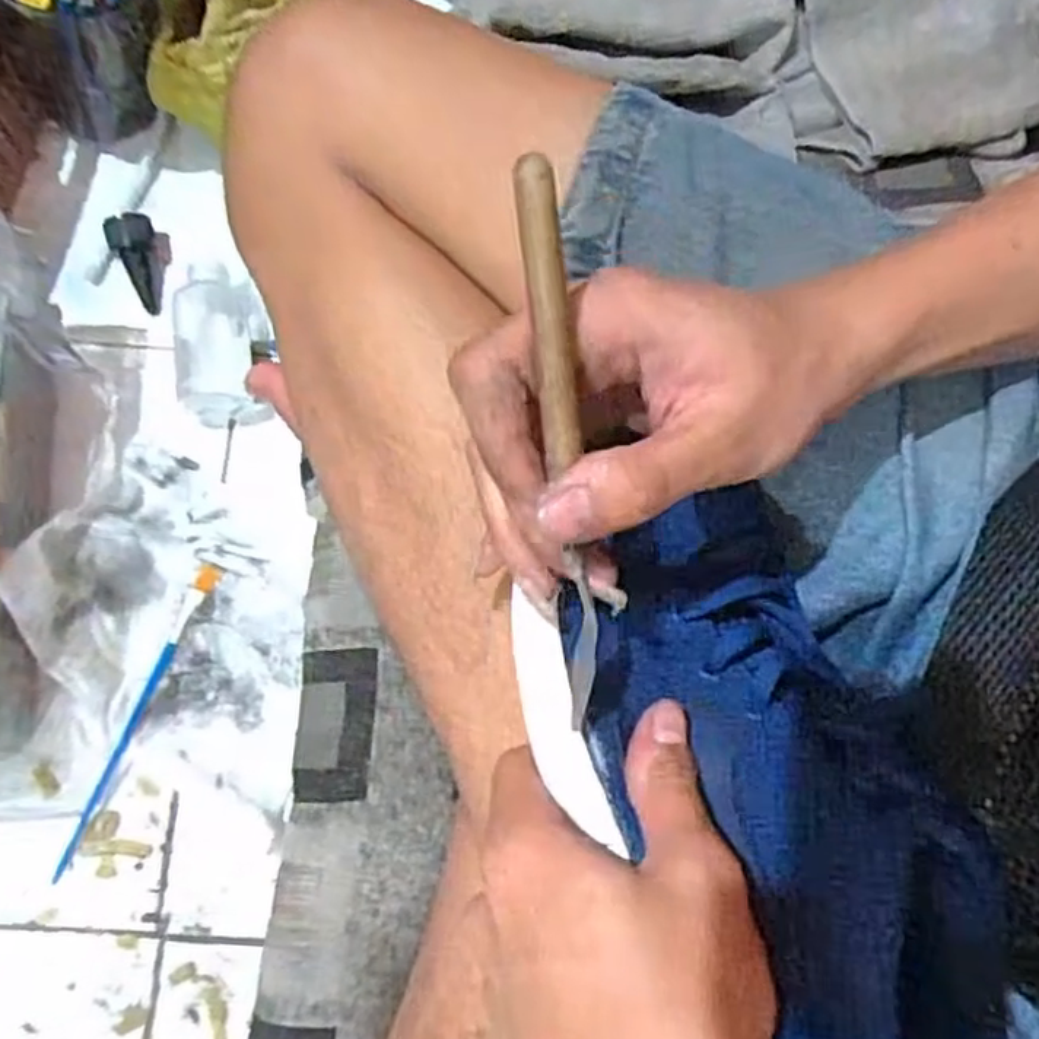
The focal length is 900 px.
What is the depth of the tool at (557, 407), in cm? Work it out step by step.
Edge pixels: (531, 152), (591, 696)
Physical span across the view ~ 14.5 cm
Span in the image = sqrt((591 - 531)**2 + (696 - 152)**2) = 547 px
Distance = focal length * physical span / span in the image = 900 * 14.5 / 547 = 23.9 cm
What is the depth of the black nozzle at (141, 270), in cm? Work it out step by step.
Edge pixels: (105, 219), (160, 312)
Physical span across the view ~ 6.0 cm
Span in the image = sqrt((160 - 105)**2 + (312 - 219)**2) = 108 px
Distance = focal length * physical span / span in the image = 900 * 6.0 / 108 = 50.0 cm
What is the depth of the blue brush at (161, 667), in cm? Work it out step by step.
Edge pixels: (214, 564), (53, 884)
Physical span across the view ~ 17.4 cm
Span in the image = sqrt((214 - 53)**2 + (884 - 564)**2) = 358 px
Distance = focal length * physical span / span in the image = 900 * 17.4 / 358 = 43.7 cm
